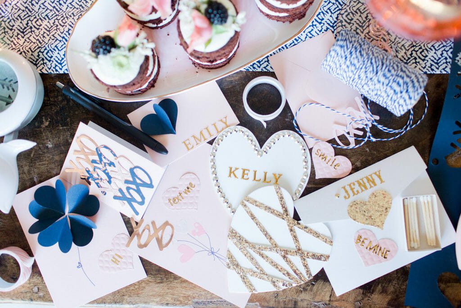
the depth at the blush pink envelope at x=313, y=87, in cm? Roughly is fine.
Roughly 51 cm from the viewpoint.
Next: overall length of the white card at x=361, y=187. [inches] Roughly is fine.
I'd guess 6 in.
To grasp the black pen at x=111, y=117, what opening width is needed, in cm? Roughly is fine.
Somewhere near 1 cm.
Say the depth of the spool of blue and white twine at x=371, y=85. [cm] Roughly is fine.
Estimated at 47 cm.
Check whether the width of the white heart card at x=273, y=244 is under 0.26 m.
yes
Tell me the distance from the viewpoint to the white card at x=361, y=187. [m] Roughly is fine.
0.50 m from the camera.
